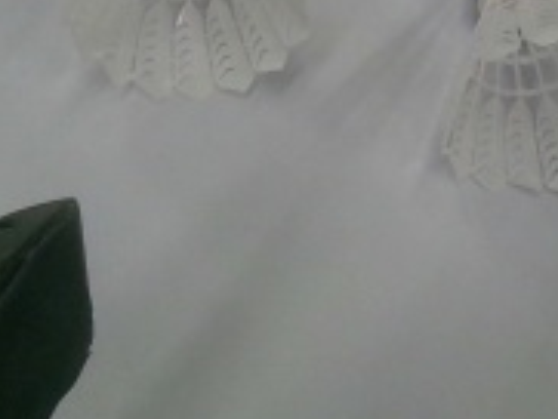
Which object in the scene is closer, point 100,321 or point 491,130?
point 100,321

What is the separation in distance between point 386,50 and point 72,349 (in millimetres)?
150

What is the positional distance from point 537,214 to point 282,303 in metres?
0.083

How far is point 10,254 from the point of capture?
0.263 ft

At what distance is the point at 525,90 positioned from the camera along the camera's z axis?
20.7cm

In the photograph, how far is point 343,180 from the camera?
19.0 cm

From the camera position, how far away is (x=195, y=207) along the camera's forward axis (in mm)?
180

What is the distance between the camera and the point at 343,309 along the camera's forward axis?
0.582 feet

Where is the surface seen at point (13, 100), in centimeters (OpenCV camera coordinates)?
(-7.1, -3.0, 18.2)

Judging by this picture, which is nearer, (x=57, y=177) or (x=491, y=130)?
(x=57, y=177)

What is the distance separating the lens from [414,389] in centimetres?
17.3

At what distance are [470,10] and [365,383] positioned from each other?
0.422 feet

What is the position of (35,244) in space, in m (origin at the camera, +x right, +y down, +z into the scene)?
(-0.030, 0.004, 0.083)

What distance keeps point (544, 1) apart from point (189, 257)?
11.9cm

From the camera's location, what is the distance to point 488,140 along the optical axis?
0.204m

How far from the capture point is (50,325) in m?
0.085

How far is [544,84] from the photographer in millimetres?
206

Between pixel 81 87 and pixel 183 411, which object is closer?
pixel 183 411

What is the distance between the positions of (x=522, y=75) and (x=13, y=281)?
180mm

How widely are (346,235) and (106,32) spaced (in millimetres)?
87

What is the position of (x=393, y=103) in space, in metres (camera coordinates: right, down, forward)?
(0.035, -0.033, 0.202)
